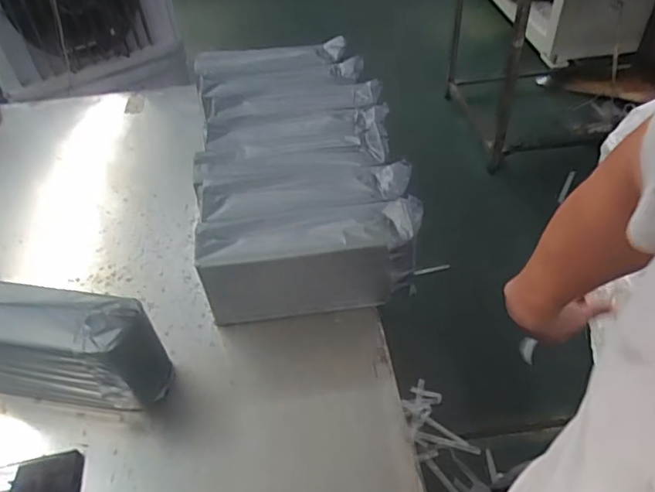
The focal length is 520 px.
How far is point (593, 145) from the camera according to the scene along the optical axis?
8.092 ft

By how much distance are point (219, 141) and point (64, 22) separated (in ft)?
5.25

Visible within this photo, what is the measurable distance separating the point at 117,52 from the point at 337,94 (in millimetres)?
1587

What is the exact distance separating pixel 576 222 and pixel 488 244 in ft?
5.57

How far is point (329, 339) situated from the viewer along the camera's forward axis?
0.76 metres

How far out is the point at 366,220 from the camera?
28.48 inches

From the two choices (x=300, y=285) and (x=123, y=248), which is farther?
(x=123, y=248)

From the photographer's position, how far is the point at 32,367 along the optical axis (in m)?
0.65

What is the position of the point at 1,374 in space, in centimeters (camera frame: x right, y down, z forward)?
(-42.6, 16.7, 68.4)

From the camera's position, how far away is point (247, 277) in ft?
2.37

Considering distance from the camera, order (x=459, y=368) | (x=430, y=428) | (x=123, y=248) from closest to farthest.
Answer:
(x=123, y=248) < (x=430, y=428) < (x=459, y=368)

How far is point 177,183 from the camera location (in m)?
1.06

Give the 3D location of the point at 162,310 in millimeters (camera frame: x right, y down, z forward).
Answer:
(-258, 101, 818)

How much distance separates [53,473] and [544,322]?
62.6cm

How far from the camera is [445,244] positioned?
216.2 centimetres

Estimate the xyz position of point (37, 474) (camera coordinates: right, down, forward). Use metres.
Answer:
(-0.351, 0.277, 0.634)

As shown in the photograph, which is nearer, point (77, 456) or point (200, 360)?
point (77, 456)

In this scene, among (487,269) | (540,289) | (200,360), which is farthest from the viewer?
(487,269)

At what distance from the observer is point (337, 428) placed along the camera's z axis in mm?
663

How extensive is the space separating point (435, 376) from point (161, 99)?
1.14m

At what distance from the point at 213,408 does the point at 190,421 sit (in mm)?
33

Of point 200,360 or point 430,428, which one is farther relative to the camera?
point 430,428

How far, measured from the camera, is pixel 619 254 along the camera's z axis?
20.50 inches
